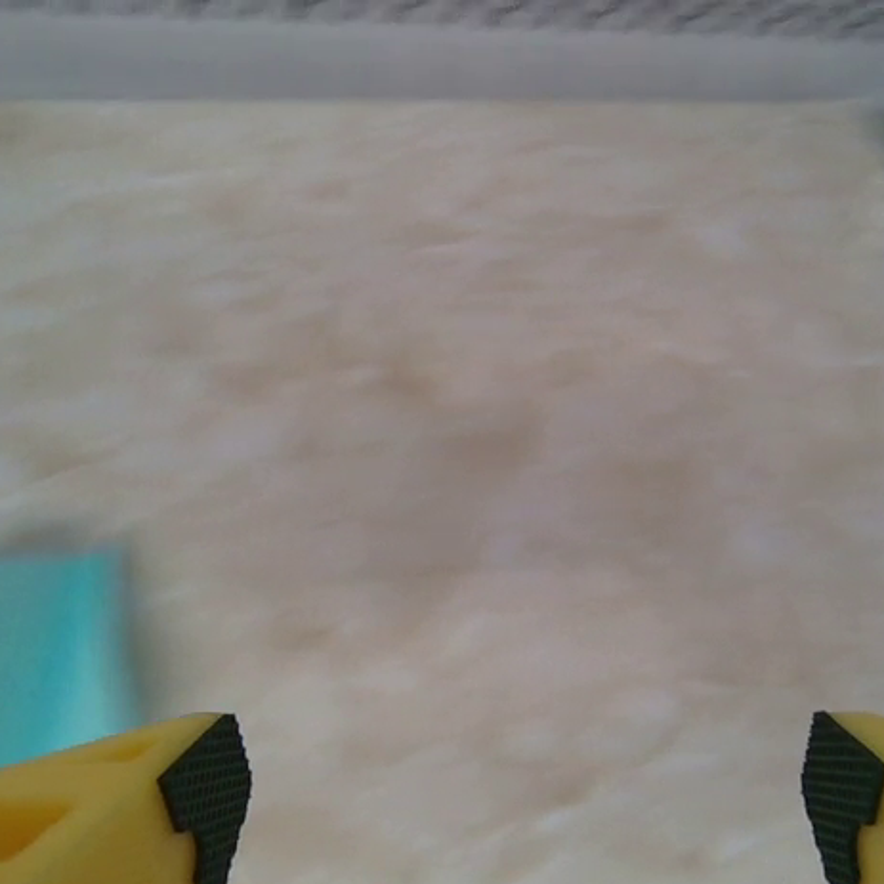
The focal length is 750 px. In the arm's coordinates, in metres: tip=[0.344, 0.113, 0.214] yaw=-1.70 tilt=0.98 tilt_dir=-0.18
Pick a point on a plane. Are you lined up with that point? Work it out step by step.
Plane: at (18, 659)
Going straight down, the gripper lands at: (477, 848)
Gap right in the image ~ -0.174 m
Gap up in the image ~ 0.062 m
Image right, in the arm's axes = (cos(yaw), sin(yaw)) = (cos(-1.70), sin(-1.70)) = (-0.129, -0.992)
Image up, in the arm's axes = (-sin(yaw), cos(yaw)) = (0.992, -0.129)
Move = gap right * image right + gap up * image up = -0.174 * (-0.129, -0.992) + 0.062 * (0.992, -0.129) = (0.084, 0.165) m
Target = tip + move = (0.344, 0.113) + (0.084, 0.165) = (0.428, 0.278) m
Distance to move = sqrt(0.084**2 + 0.165**2) = 0.185 m
Lined up (within 0.02 m)? 0.185 >= 0.02, so no
